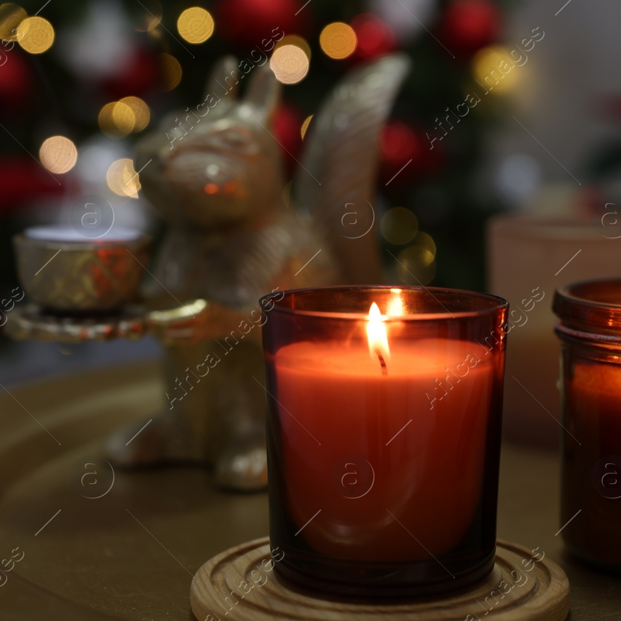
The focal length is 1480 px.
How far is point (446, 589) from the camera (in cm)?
44.7
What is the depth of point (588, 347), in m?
0.49
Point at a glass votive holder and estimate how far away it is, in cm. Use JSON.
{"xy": [383, 439], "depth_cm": 43.7}
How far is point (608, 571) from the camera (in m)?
0.49
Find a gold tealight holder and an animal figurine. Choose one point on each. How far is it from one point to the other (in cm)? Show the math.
Gold tealight holder: at (81, 267), depth ≈ 55.3 cm
Animal figurine: at (248, 251), depth ≈ 59.3 cm
Gap across the image ≈ 5.7 cm
Depth gap = 59.3 - 55.3 = 4.0 cm
Distance = √(gap across the image² + depth gap²) = √(5.7² + 4.0²) = 7.0 cm
